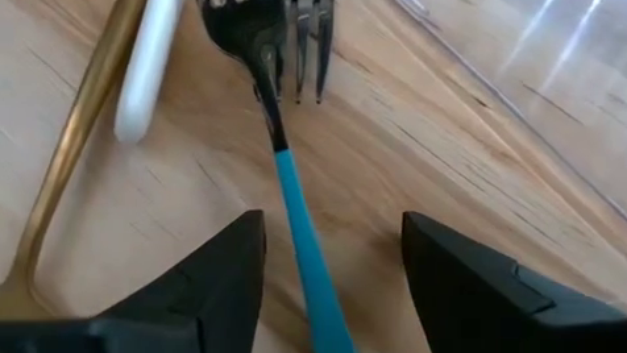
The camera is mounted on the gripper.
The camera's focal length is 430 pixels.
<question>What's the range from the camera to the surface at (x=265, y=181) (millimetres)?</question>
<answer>Approximately 115 millimetres.</answer>
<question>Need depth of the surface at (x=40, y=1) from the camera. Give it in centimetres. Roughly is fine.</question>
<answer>Its depth is about 12 centimetres.</answer>
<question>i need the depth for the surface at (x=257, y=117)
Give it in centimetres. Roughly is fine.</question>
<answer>I'd say 12 centimetres.</answer>
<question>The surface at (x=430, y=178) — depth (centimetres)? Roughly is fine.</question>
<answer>I'd say 12 centimetres.</answer>
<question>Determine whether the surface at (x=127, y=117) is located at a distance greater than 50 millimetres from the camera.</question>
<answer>yes</answer>
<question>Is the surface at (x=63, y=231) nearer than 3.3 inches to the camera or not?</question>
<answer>no</answer>
